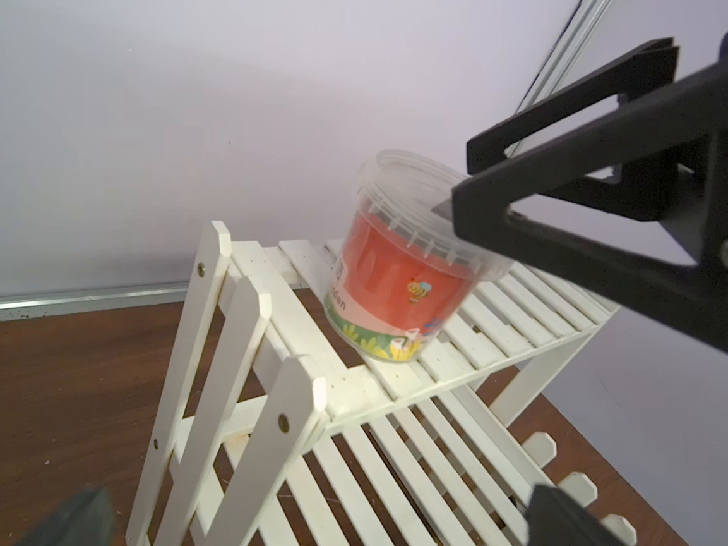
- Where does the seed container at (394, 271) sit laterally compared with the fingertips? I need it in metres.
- My estimate is 0.031 m right.
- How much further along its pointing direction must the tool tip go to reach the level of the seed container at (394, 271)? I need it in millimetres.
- Looks like 70 mm.
